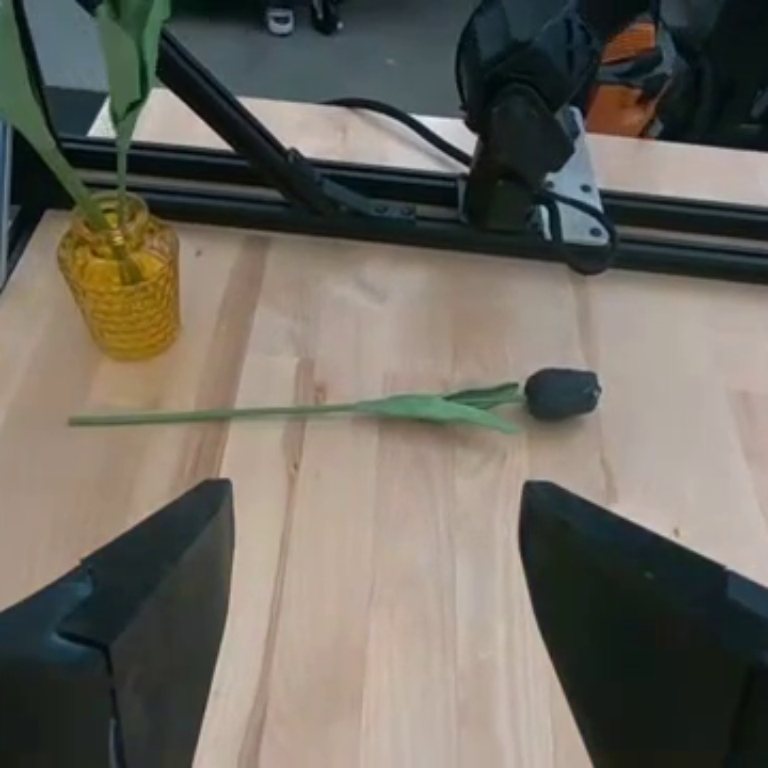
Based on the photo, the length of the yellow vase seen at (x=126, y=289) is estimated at 11 cm.
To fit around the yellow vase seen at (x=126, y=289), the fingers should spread 7 cm.
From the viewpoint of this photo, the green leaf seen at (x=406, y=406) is 44 cm away.
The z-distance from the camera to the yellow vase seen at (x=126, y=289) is 41 cm.
